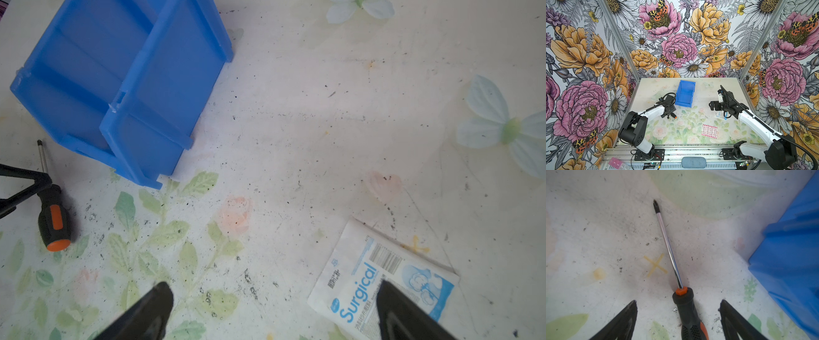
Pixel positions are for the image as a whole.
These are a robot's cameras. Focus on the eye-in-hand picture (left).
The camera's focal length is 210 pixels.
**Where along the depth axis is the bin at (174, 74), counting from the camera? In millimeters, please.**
235 millimeters

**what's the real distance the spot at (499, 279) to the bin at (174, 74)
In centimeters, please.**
37.7 centimeters

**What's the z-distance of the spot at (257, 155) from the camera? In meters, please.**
0.269 meters

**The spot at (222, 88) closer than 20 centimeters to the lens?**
no

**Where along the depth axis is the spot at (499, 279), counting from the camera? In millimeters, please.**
191 millimeters

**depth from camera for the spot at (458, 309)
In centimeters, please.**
19.2 centimeters

